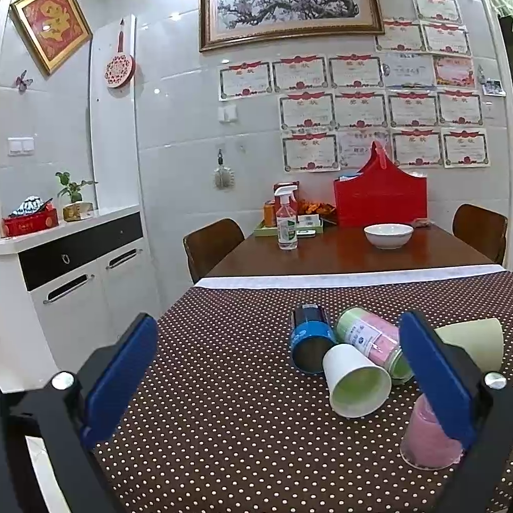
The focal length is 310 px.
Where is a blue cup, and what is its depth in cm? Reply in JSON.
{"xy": [311, 339], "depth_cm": 40.5}
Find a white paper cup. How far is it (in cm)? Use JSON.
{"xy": [356, 381], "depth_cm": 33.5}
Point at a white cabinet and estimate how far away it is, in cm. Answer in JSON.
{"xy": [72, 264], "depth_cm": 112.1}
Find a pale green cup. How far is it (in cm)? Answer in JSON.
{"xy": [475, 340], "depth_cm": 32.0}
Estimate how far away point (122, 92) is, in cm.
156.1
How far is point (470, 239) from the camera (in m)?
1.136
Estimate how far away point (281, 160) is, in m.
1.540
